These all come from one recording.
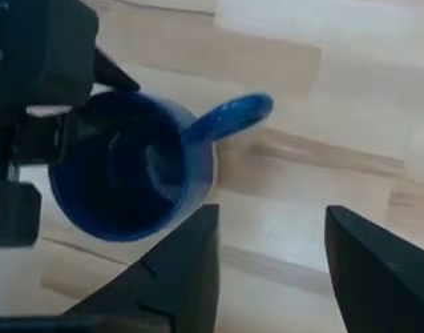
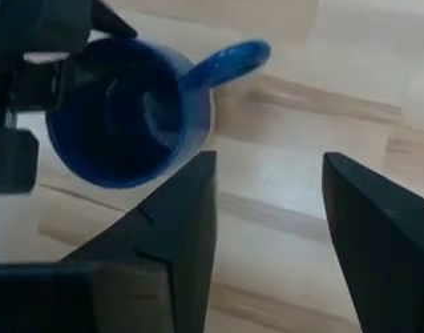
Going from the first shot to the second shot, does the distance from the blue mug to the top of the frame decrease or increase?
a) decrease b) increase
a
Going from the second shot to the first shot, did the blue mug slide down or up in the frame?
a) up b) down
b
